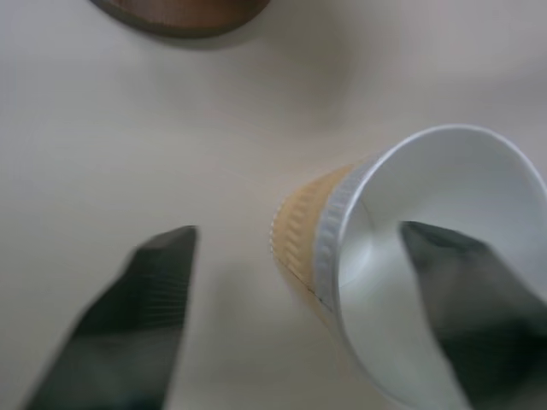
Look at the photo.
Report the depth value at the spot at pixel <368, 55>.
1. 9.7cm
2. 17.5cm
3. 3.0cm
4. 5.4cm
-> 2. 17.5cm
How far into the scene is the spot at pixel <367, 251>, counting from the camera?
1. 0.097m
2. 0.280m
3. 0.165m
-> 3. 0.165m
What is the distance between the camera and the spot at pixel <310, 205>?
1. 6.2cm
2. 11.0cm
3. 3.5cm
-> 2. 11.0cm
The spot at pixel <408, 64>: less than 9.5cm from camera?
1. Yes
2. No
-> 2. No
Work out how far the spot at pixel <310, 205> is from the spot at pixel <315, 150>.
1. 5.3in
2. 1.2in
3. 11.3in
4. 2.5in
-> 4. 2.5in
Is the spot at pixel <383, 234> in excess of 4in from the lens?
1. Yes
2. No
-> 1. Yes
